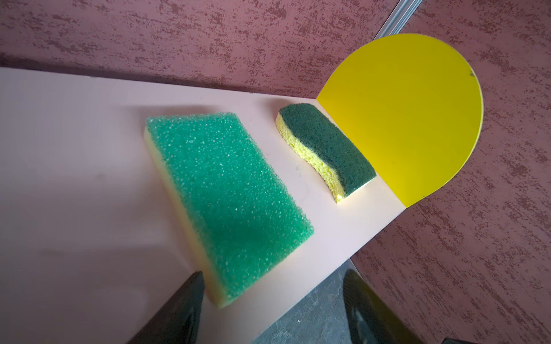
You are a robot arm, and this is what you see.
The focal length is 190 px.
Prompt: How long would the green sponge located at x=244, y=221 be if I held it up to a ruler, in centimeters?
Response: 11.3 centimeters

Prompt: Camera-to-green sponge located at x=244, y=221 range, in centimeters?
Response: 11.3 centimeters

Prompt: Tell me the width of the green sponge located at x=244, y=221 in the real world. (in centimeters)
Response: 6.9 centimeters

